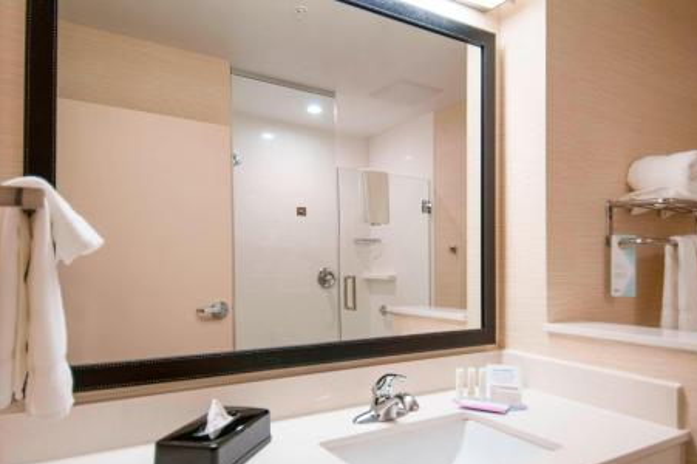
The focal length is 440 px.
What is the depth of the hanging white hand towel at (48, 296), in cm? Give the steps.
Opposite edges: (48, 203), (46, 415)
Physical size ≈ 33.4 cm
Size in pixels = sqrt((48 - 46)^2 + (415 - 203)^2) = 212 px
Distance from the camera = focal length * physical size / size in pixels = 440 * 33.4 / 212 = 69.3 cm
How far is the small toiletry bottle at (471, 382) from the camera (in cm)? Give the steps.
Opposite edges: (472, 366), (472, 398)
Physical size ≈ 9.2 cm
Size in pixels = 398 - 366 = 32 px
Distance from the camera = focal length * physical size / size in pixels = 440 * 9.2 / 32 = 126.5 cm
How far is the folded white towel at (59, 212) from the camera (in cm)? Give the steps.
Opposite edges: (25, 176), (84, 255)
Physical size ≈ 16.2 cm
Size in pixels = sqrt((84 - 25)^2 + (255 - 176)^2) = 99 px
Distance from the camera = focal length * physical size / size in pixels = 440 * 16.2 / 99 = 72.0 cm
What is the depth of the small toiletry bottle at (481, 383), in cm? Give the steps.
Opposite edges: (482, 367), (482, 399)
Physical size ≈ 9.3 cm
Size in pixels = 399 - 367 = 32 px
Distance from the camera = focal length * physical size / size in pixels = 440 * 9.3 / 32 = 127.9 cm
